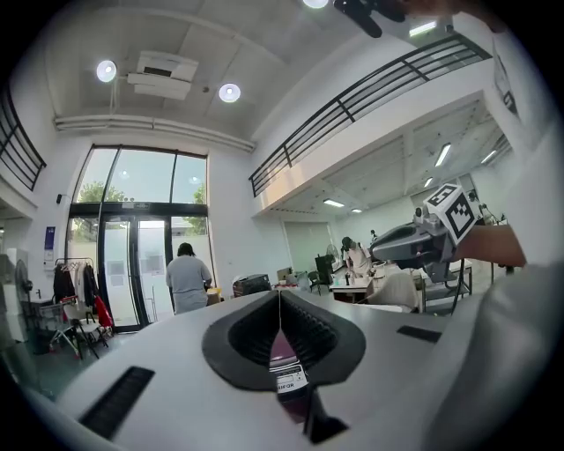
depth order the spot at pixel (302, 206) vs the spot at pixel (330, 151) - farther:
The spot at pixel (302, 206)
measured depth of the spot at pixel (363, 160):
7.7 ft
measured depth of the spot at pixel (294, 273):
13.3 ft
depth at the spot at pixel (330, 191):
11.3 ft
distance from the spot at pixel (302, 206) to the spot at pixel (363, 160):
8.5 ft
